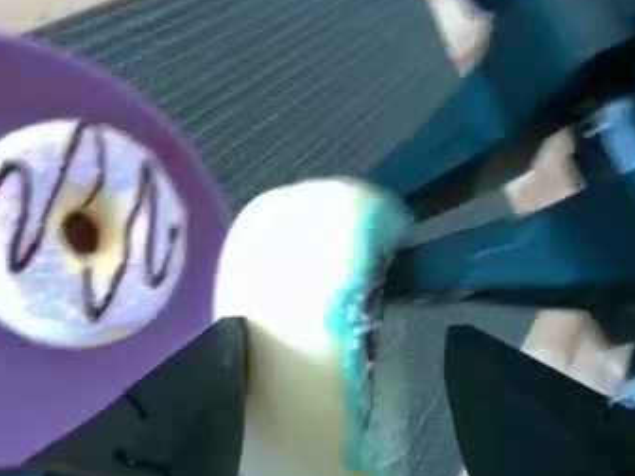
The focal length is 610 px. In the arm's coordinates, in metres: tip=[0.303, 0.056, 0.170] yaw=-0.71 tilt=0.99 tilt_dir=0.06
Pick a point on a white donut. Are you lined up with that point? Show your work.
White donut: at (320, 233)
Where the gripper would land if lowered vertically: (354, 349)
Offset right in the picture ≈ -0.006 m
Offset up in the picture ≈ 0.021 m
Picture right, in the arm's axes = (cos(yaw), sin(yaw)) = (cos(-0.71), sin(-0.71)) = (0.758, -0.652)
Picture up, in the arm's axes = (-sin(yaw), cos(yaw)) = (0.652, 0.758)
Move = offset right × picture right + offset up × picture up = -0.006 × (0.758, -0.652) + 0.021 × (0.652, 0.758) = (0.009, 0.020) m
New position = tip + move = (0.303, 0.056) + (0.009, 0.020) = (0.312, 0.076) m
Distance to move = √(0.009² + 0.020²) = 0.022 m
Lined up (within 0.02 m)? 0.022 ≥ 0.02, so no
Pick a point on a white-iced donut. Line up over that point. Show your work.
White-iced donut: at (72, 214)
Where the gripper would land if lowered vertically: (354, 349)
Offset right in the picture ≈ 0.007 m, after correcting for the viewing angle (in raw pixels, the point is left of the landing spot)
Offset up in the picture ≈ 0.058 m
Picture right, in the arm's axes = (cos(yaw), sin(yaw)) = (cos(-0.71), sin(-0.71)) = (0.758, -0.652)
Picture up, in the arm's axes = (-sin(yaw), cos(yaw)) = (0.652, 0.758)
Move = offset right × picture right + offset up × picture up = 0.007 × (0.758, -0.652) + 0.058 × (0.652, 0.758) = (0.043, 0.039) m
New position = tip + move = (0.303, 0.056) + (0.043, 0.039) = (0.346, 0.095) m
Distance to move = √(0.043² + 0.039²) = 0.058 m
Lined up to begin with (within 0.02 m)? 0.058 ≥ 0.02, so no
